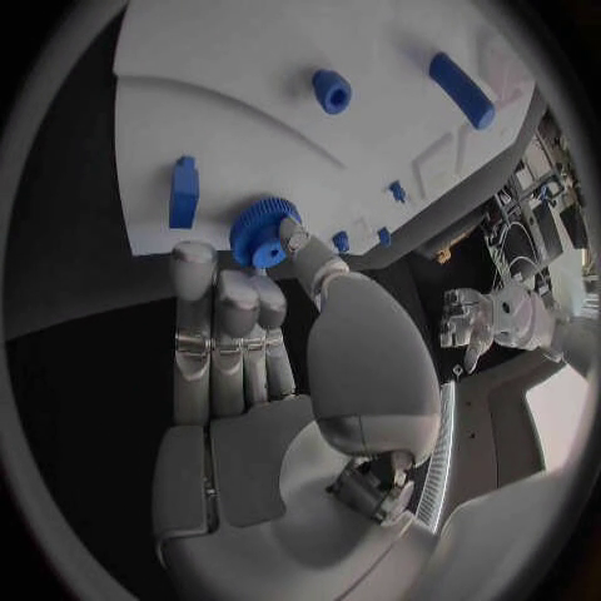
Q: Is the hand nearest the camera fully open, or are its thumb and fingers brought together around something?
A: Brought together around something
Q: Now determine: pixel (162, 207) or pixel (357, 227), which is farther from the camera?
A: pixel (357, 227)
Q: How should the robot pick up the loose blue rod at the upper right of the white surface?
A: Grip it across its narrow sides near the middle, then lift it straight off the surface.
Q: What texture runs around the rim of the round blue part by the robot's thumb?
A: It has a row of fine, evenly spaced teeth or ridges around its rim.
